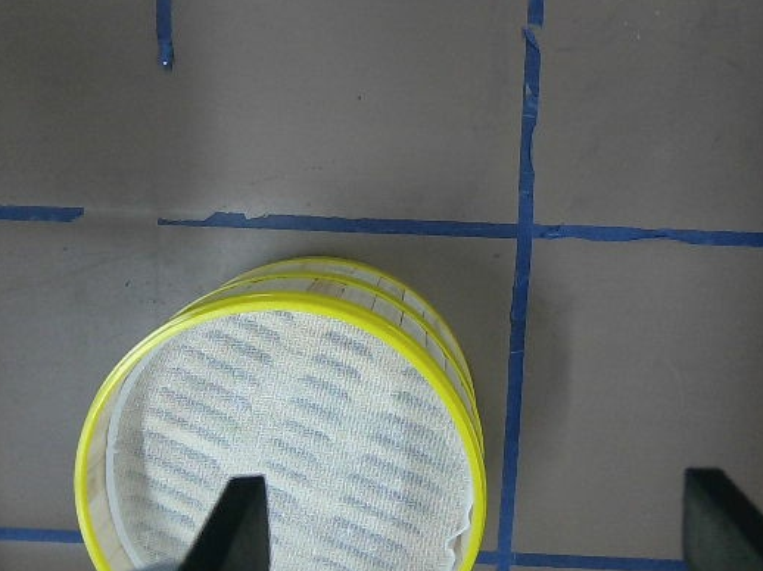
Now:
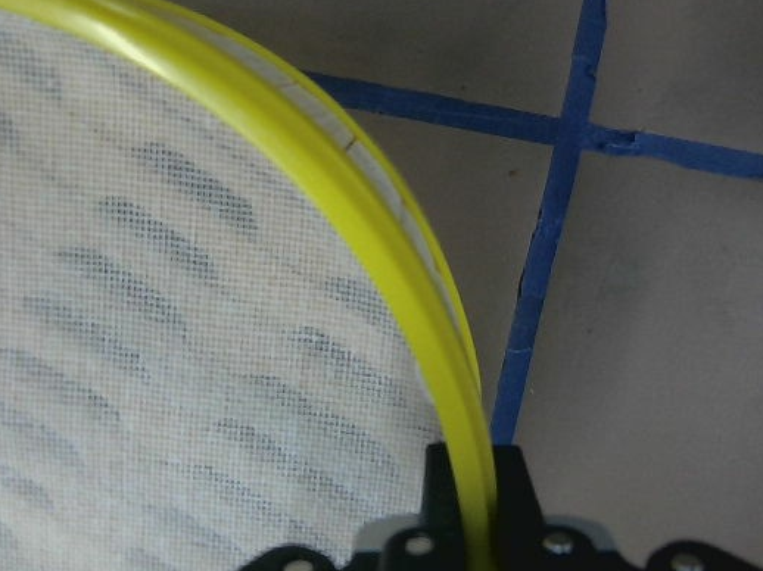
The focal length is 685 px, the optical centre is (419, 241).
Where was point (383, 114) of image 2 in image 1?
[424, 234]
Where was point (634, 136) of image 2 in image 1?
[559, 227]
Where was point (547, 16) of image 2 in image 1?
[502, 174]
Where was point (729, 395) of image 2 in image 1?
[642, 363]
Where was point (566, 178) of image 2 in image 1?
[526, 254]
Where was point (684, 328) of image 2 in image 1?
[608, 328]
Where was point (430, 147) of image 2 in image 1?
[451, 248]
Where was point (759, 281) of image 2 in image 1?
[645, 296]
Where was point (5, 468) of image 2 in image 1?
[282, 418]
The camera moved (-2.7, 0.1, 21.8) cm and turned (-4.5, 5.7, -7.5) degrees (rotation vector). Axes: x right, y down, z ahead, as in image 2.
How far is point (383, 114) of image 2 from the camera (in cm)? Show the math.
Same point in image 1: (424, 234)
Lens distortion: small
Corrected for the turn = (424, 234) rotated by (4.5, -5.7, 7.5) degrees = (360, 176)
Shift in y = 176 − 114 = 62 px
Pixels from centre = 176 − 241 = -65 px
Depth = (focal length × move down − pixels from centre × move ahead) / shift = (685 × 0.1 − (-65) × 21.8) / 62 = (68.5 − (-1417)) / 62 = 1485.5 / 62 = 24.0 cm
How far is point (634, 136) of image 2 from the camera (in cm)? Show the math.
Same point in image 1: (559, 227)
Lens distortion: small
Corrected for the turn = (559, 227) rotated by (4.5, -5.7, 7.5) degrees = (494, 188)
Shift in x = 494 − 634 = -140 px
Pixels from centre = 494 − 419 = 75 px
Depth = (focal length × move right − pixels from centre × move ahead) / shift = (685 × (-2.7) − 75 × 21.8) / (-140) = (-1849.5 − 1635) / (-140) = -3484.5 / (-140) = 24.9 cm
